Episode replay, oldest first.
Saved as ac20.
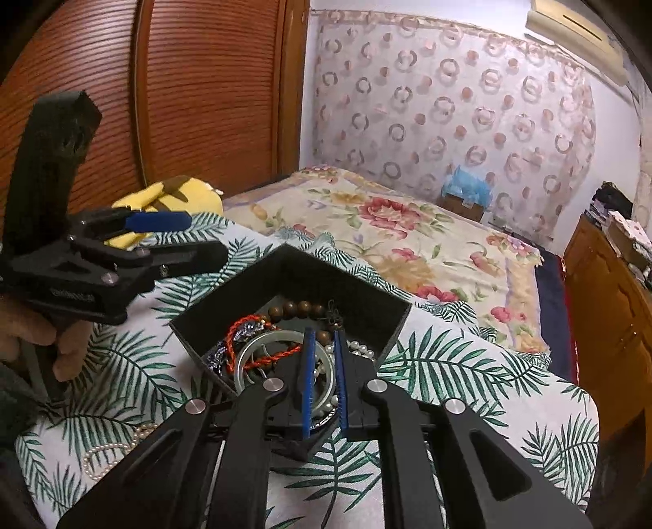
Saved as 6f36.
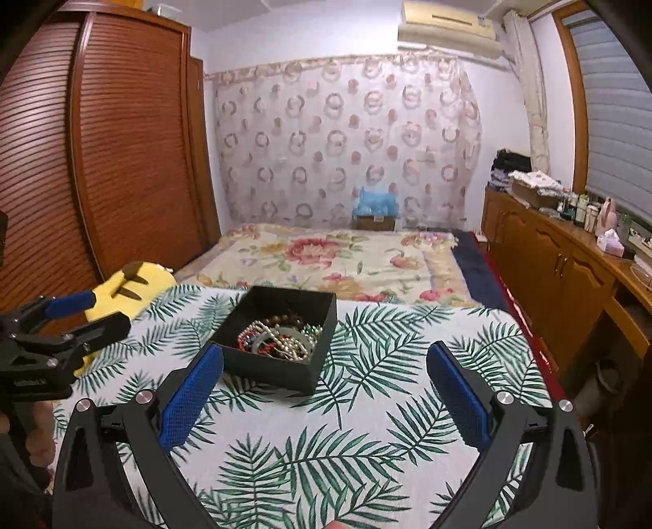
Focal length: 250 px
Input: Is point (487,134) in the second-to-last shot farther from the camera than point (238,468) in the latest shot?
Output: yes
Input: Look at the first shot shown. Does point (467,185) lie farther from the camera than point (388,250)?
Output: yes
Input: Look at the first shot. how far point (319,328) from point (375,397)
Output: 0.152 m
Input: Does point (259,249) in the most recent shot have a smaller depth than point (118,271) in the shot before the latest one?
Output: no
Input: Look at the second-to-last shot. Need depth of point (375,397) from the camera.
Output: 0.073 m
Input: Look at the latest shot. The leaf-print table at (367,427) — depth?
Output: 0.219 m
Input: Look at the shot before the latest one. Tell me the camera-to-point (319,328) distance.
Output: 0.223 m
